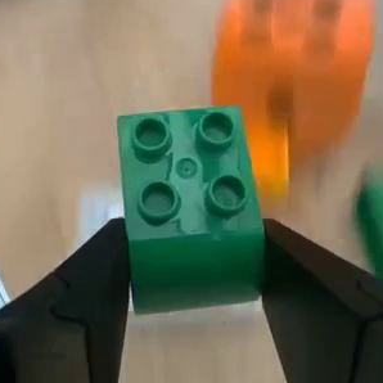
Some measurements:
Input: Guess how far the green block at pixel (190, 209) is from the lens. In millimeters, please. A rough figure will do. Digits only.
Output: 96
Input: Measure the green block at pixel (190, 209) for me, longest side. In millimeters, please. A rough figure will do. Digits only.
Output: 49
Input: Let's figure out how wide the green block at pixel (190, 209) is. In millimeters, please. A rough figure will do. Digits only.
Output: 31
